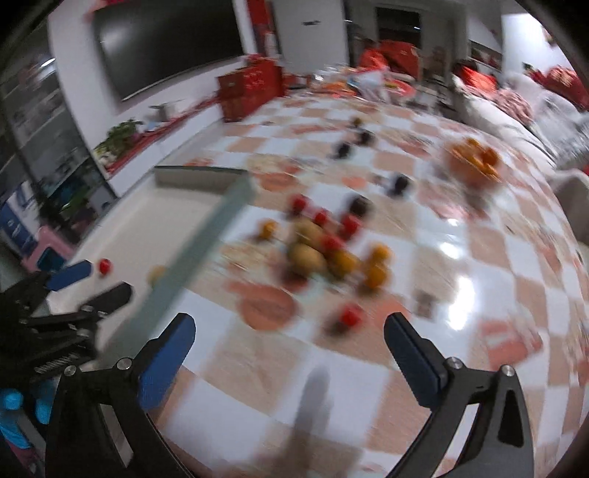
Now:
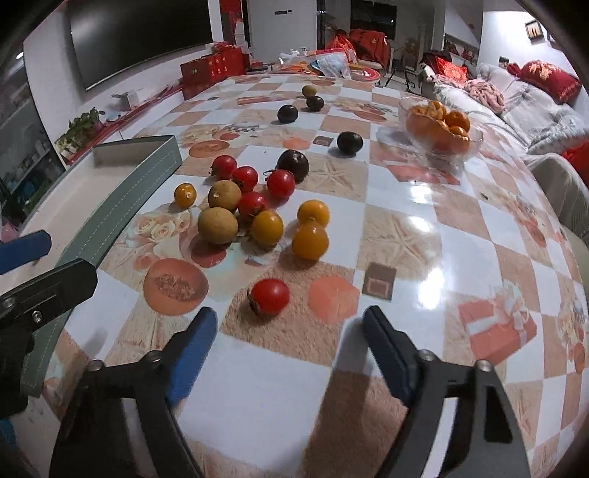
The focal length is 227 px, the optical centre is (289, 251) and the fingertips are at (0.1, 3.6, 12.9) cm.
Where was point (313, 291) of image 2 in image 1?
[379, 313]
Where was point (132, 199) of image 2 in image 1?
[217, 229]
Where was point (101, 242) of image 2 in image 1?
[191, 267]
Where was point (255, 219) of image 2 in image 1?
[334, 256]
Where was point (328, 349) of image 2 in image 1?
[392, 357]
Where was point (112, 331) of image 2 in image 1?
[214, 346]
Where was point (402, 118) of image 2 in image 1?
[442, 153]
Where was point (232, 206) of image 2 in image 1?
[315, 244]
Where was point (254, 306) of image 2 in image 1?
[339, 325]
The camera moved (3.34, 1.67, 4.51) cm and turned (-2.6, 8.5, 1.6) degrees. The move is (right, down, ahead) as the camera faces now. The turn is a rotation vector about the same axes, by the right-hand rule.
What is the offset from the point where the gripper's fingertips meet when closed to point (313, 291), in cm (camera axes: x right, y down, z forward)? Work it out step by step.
Match in image 1: (379, 313)
Lens distortion: too large to triangulate
Depth by eye ~ 13.0 cm
Right of the camera = (x - centre x) * depth / focal length = (313 - 289) * 13.0 / 227 = 1.4 cm
Down from the camera = (y - centre y) * depth / focal length = (291 - 251) * 13.0 / 227 = 2.3 cm
From the fingertips = (right, down, depth) - fingertips = (1.4, 2.3, 13.0) - (0.1, 3.6, 12.9) = (1.3, -1.3, 0.1) cm
Between the fingers? maybe
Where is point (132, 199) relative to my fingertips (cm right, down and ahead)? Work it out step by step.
Match in image 1: (217, 229)
Lens distortion: too large to triangulate
Depth by eye ~ 16.2 cm
Right of the camera ~ -13.8 cm
Down from the camera ~ -4.7 cm
From the fingertips = (right, down, depth) - fingertips = (-13.8, -4.7, 16.2) - (0.1, 3.6, 12.9) = (-13.9, -8.3, 3.3) cm
Between the fingers? no
